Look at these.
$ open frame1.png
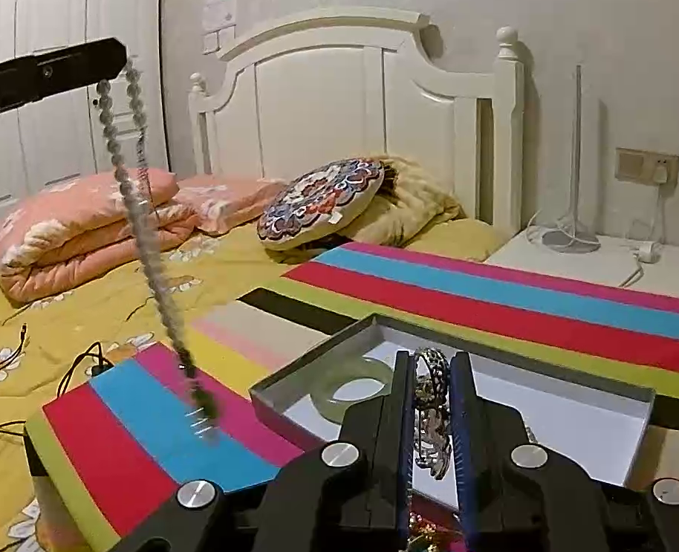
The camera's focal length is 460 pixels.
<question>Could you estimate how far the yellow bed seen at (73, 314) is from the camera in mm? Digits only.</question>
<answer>1033</answer>
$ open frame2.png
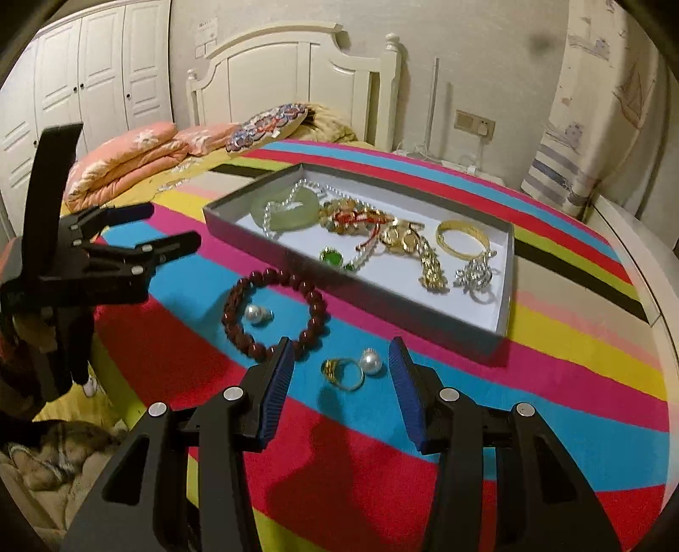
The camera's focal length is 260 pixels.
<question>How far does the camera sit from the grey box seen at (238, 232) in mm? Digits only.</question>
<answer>224</answer>
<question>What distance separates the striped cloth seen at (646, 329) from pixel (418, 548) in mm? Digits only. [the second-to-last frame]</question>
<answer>364</answer>
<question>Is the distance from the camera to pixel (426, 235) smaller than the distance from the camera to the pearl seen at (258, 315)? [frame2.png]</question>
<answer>no</answer>
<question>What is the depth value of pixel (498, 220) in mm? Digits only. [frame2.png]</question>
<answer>248</answer>
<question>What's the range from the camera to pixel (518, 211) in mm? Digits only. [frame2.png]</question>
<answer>347</answer>
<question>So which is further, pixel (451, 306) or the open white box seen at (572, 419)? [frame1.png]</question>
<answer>pixel (451, 306)</answer>
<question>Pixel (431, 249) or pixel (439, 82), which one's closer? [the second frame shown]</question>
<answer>pixel (431, 249)</answer>
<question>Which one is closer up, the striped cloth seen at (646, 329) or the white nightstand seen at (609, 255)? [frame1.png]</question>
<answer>striped cloth</answer>
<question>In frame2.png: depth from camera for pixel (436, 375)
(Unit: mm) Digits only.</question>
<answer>91</answer>
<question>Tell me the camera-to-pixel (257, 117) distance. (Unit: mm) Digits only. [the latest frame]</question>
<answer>981</answer>
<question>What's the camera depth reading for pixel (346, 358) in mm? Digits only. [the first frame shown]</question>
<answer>456</answer>
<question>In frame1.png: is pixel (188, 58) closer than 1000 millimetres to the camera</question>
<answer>no</answer>
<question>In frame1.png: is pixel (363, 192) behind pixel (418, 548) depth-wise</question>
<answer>yes</answer>
